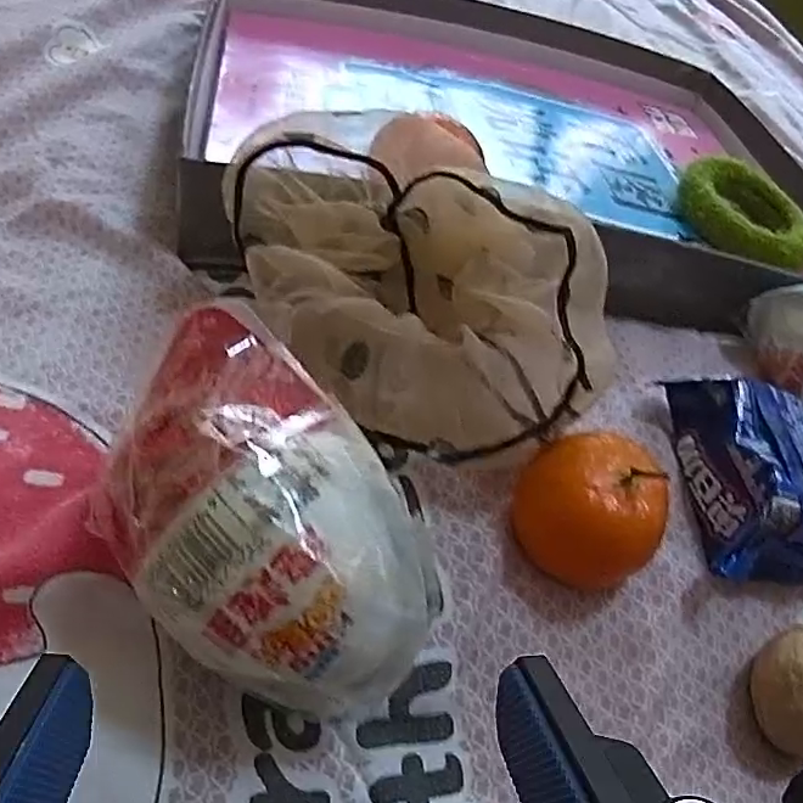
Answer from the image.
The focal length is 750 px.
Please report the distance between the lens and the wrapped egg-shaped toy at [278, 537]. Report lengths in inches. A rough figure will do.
Estimated at 5 inches.

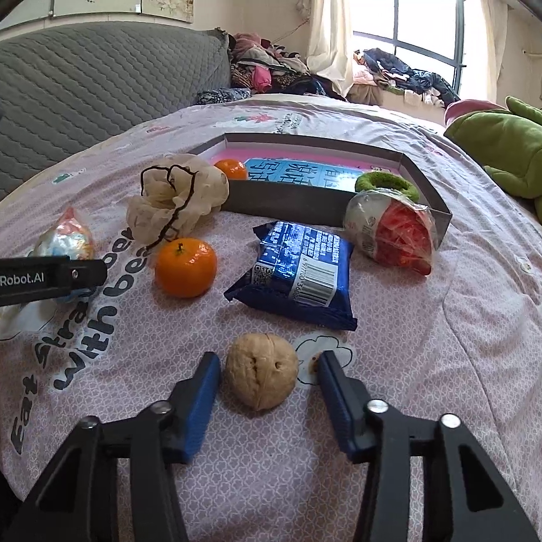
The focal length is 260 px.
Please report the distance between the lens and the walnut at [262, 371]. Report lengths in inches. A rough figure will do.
Estimated at 4 inches.

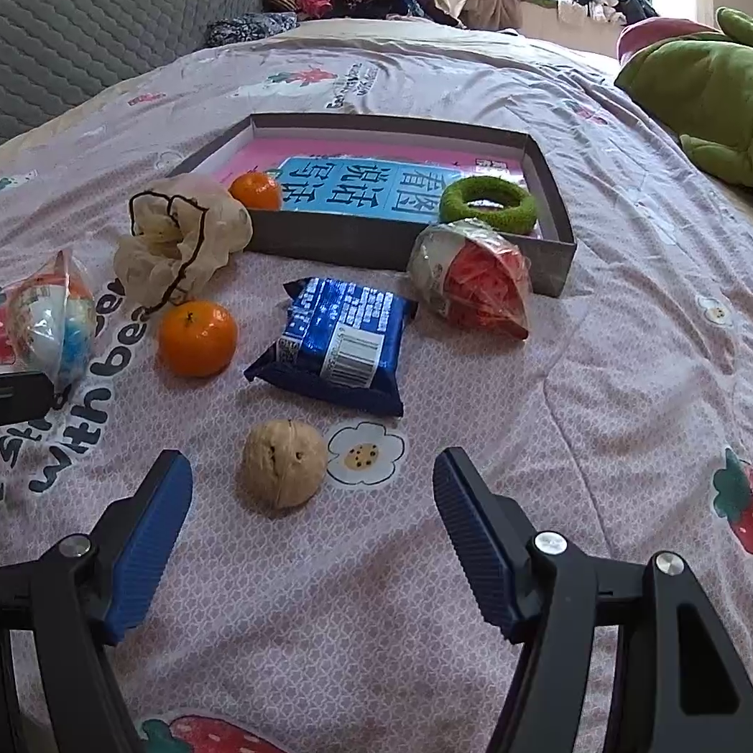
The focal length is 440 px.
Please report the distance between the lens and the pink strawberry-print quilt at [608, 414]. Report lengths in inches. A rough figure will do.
Estimated at 7 inches.

